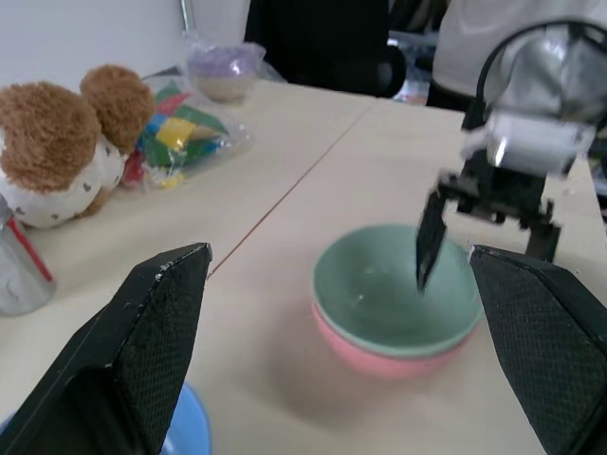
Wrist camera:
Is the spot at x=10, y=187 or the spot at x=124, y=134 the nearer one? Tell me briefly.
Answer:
The spot at x=10, y=187, by the look of it.
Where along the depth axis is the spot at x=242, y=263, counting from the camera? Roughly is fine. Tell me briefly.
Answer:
Roughly 376 mm from the viewpoint.
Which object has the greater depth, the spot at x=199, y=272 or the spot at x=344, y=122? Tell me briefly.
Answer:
The spot at x=344, y=122 lies farther out.
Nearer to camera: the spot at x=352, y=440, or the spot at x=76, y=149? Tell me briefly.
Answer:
The spot at x=352, y=440 sits closer.
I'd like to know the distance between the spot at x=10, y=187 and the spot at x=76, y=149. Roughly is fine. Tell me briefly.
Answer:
Approximately 76 mm.
